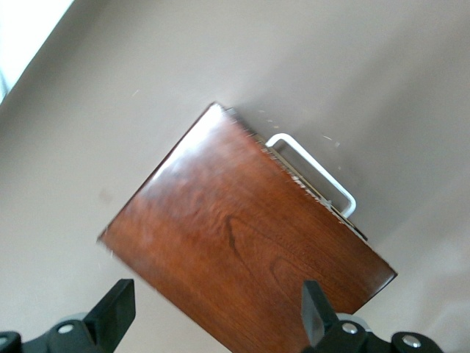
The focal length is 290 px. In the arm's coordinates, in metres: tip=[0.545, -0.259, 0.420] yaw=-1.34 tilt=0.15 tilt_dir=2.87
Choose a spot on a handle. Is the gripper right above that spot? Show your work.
Handle: pixel (288, 139)
Spot straight below the gripper: (241, 190)
Offset right in the image ≈ 0.080 m
Offset up in the image ≈ 0.049 m
Image right, in the arm's axes = (cos(yaw), sin(yaw)) = (cos(-1.34), sin(-1.34)) = (0.229, -0.973)
Image up, in the arm's axes = (-sin(yaw), cos(yaw)) = (0.973, 0.229)
Move = offset right × image right + offset up × image up = 0.080 × (0.229, -0.973) + 0.049 × (0.973, 0.229) = (0.066, -0.067) m
New position = tip + move = (0.545, -0.259) + (0.066, -0.067) = (0.611, -0.326) m
Distance to move = √(0.066² + (-0.067)²) = 0.094 m
Lined up (within 0.02 m)? 0.094 ≥ 0.02, so no
